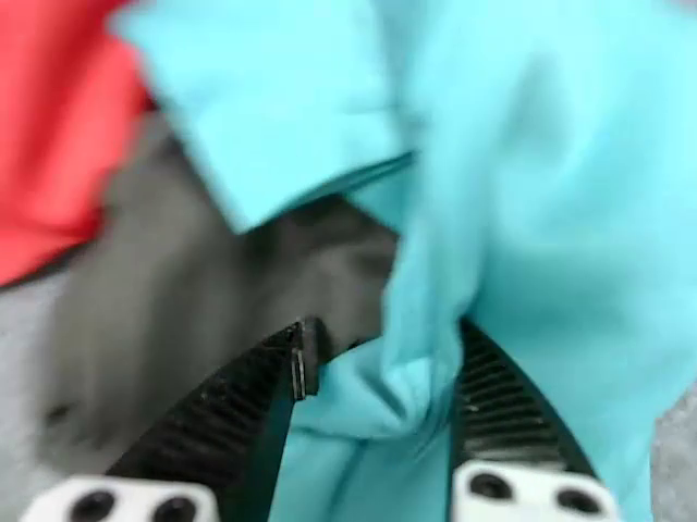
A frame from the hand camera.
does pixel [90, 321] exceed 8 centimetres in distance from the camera yes
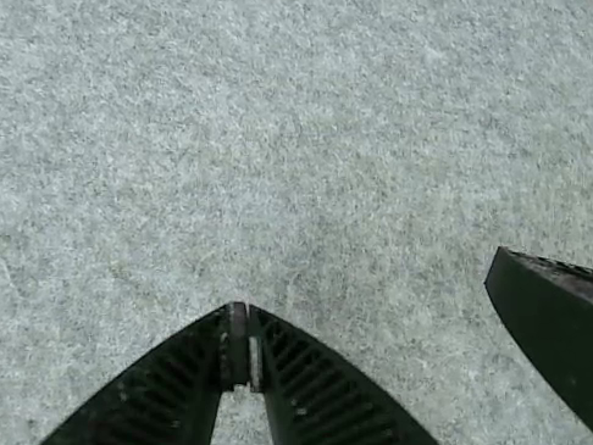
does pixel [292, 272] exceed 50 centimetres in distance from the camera no
